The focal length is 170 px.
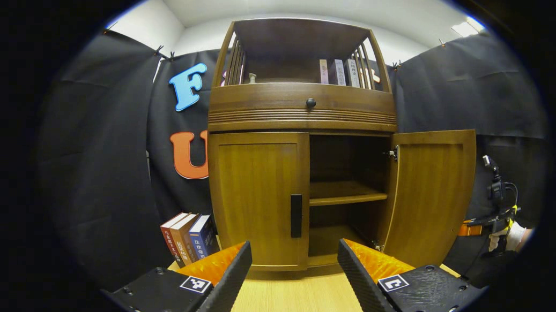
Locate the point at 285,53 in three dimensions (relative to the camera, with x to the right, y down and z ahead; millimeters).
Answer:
(20, -582, 710)

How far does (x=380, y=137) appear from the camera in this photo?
492 mm

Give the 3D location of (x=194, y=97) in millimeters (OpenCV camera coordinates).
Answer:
(-483, -383, 850)

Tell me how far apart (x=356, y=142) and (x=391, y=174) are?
11.57 inches

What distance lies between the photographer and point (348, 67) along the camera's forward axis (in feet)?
2.023

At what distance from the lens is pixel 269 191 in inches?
17.04

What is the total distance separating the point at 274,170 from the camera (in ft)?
1.416

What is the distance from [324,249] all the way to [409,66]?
4.752 ft

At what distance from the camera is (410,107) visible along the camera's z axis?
896mm

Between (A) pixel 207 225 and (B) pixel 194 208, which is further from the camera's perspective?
(B) pixel 194 208

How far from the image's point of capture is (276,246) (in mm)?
445

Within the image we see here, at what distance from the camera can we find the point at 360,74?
618 mm

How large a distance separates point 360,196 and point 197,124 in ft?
2.835

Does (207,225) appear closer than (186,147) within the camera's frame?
Yes

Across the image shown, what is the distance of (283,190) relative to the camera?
433 mm

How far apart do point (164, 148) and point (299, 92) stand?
79.5 centimetres

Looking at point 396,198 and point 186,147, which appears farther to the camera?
point 186,147
